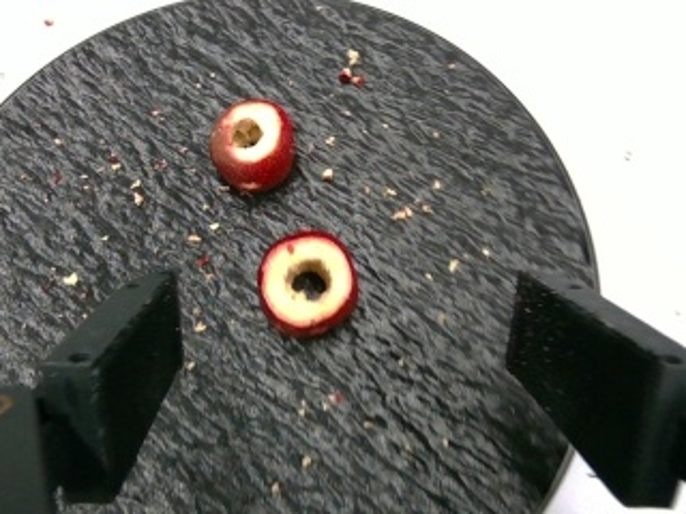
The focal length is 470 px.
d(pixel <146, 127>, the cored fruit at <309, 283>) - 88 mm
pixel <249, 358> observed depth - 142 mm
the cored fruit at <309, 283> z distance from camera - 136 mm
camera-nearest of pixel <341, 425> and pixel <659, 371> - Pixel <659, 371>
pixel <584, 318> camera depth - 81 mm
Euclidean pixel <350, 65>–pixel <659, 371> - 137 mm
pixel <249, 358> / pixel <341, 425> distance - 34 mm
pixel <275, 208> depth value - 158 mm
